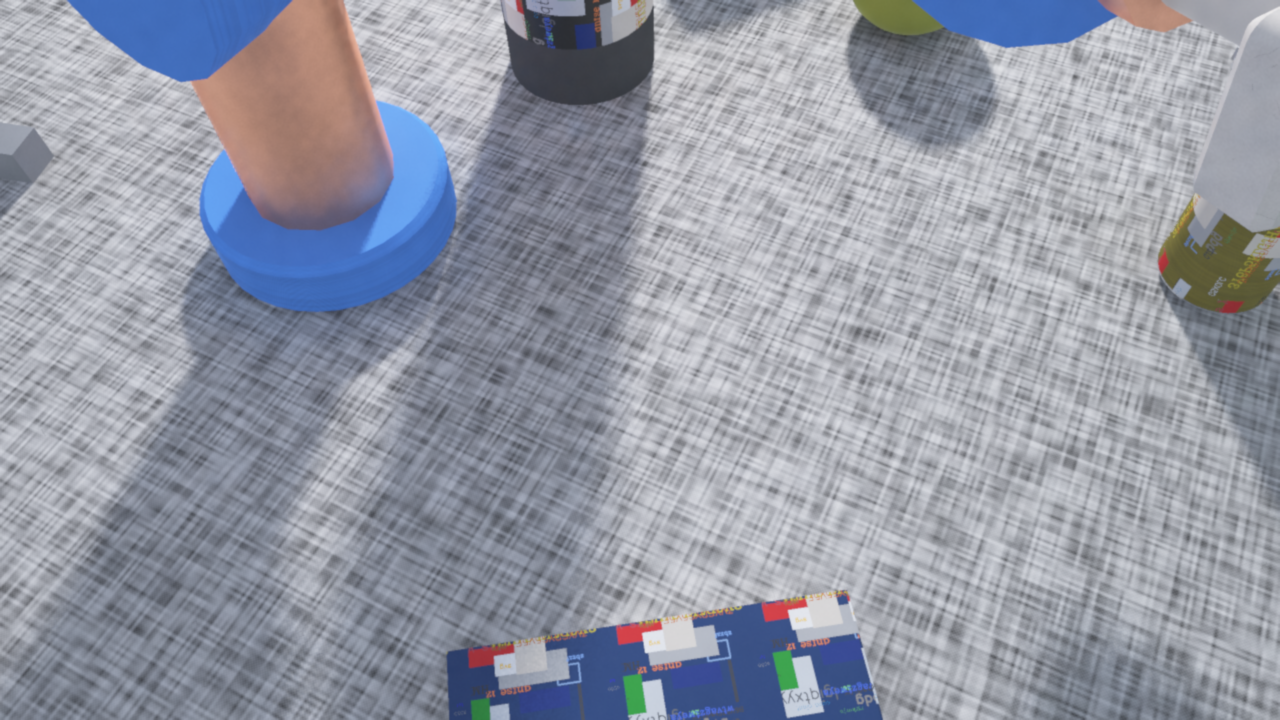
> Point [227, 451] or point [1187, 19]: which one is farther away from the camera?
point [227, 451]
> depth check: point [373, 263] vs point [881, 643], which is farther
point [373, 263]
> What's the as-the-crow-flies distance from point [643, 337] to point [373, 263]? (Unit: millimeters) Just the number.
136
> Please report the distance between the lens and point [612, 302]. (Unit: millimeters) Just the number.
503
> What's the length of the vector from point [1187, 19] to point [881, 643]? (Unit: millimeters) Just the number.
254
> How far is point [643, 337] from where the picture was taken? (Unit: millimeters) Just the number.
491
